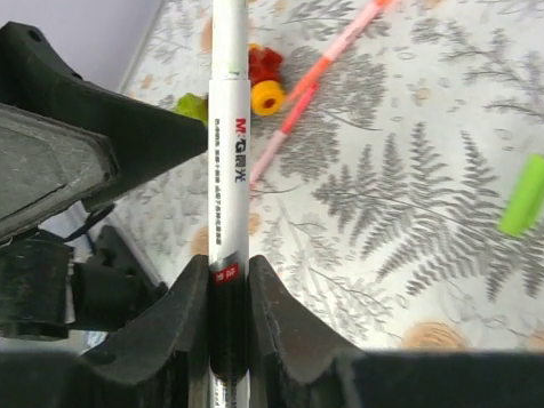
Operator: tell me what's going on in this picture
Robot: a black gripper is holding a white pen upright over a surface with a fern and leaf print, with a few colorful items lying around.
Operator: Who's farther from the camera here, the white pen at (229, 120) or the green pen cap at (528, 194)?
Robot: The green pen cap.
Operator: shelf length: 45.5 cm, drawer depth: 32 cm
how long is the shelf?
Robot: the shelf is 45.5 cm long.
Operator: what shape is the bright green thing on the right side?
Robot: a short cylinder
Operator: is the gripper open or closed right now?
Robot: closed on something
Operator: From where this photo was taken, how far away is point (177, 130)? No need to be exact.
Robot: About 21 centimeters.
